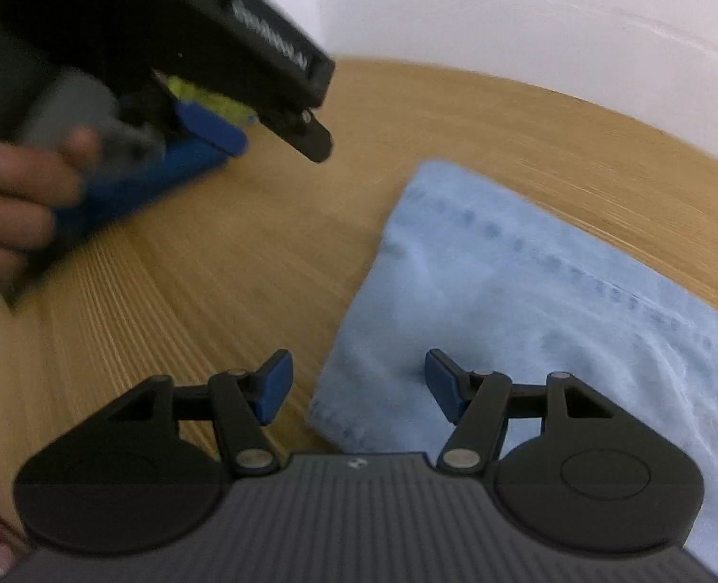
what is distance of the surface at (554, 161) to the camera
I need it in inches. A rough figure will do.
12 in.
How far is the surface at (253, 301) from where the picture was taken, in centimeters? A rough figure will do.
22 cm.
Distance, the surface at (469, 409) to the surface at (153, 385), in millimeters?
82 mm.
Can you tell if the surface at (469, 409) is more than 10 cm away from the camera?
No.
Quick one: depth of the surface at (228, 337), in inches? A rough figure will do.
8 in.
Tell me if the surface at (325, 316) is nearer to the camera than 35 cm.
Yes.
